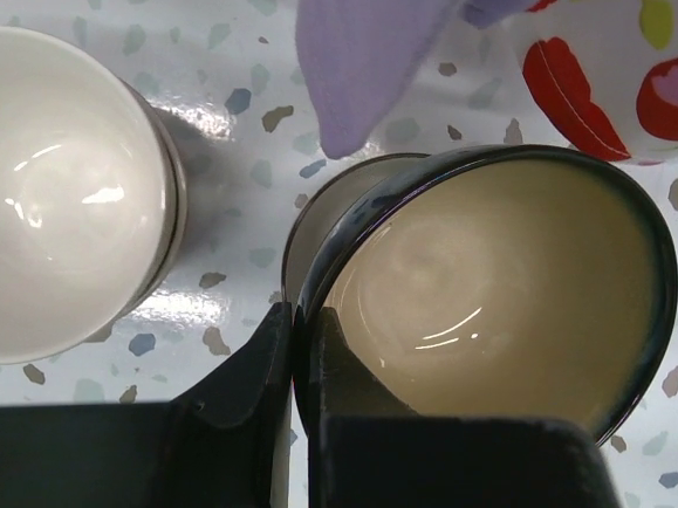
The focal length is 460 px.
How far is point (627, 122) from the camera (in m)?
0.14
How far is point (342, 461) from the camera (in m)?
0.03
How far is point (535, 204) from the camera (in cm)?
15.0
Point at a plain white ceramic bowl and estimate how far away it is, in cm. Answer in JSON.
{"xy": [59, 172], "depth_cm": 20.7}
